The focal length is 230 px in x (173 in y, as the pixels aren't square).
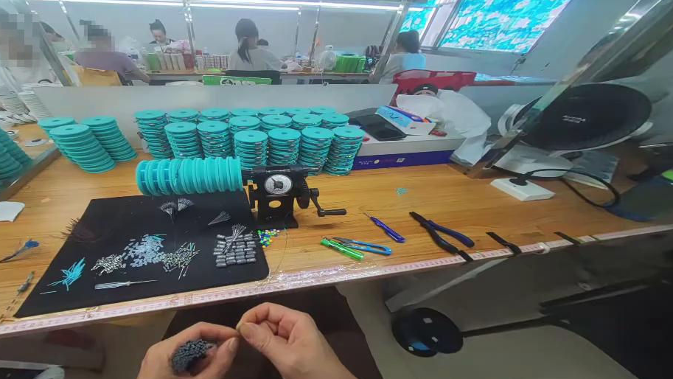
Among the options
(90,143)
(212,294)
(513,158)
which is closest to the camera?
(212,294)

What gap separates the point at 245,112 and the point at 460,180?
0.673 metres

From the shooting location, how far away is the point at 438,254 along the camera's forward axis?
0.523 metres

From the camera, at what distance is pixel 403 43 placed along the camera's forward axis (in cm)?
240.1

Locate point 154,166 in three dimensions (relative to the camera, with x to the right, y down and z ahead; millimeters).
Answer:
(-272, -45, 290)

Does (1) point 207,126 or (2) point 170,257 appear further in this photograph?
(1) point 207,126

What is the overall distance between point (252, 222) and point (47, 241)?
15.15 inches

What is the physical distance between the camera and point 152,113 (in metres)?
0.492

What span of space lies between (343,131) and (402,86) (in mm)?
812

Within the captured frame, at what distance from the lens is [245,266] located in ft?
1.237

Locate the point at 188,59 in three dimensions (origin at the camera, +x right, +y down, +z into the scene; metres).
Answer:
(-1.368, -1.666, 1.829)

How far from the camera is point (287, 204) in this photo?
0.464 metres

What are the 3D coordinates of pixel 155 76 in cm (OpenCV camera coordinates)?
(-156.7, -135.0, 162.0)

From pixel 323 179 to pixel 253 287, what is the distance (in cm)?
40.5

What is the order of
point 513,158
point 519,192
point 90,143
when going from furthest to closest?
point 513,158, point 519,192, point 90,143

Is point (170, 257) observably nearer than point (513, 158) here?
Yes

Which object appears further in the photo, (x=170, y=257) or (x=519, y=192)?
(x=519, y=192)

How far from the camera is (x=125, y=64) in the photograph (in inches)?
48.84

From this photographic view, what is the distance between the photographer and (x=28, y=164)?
1.329 ft

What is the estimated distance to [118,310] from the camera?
268 mm

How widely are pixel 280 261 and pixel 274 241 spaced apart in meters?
0.051

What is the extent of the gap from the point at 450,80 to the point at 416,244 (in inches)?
44.96

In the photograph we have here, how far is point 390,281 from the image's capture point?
1287 mm
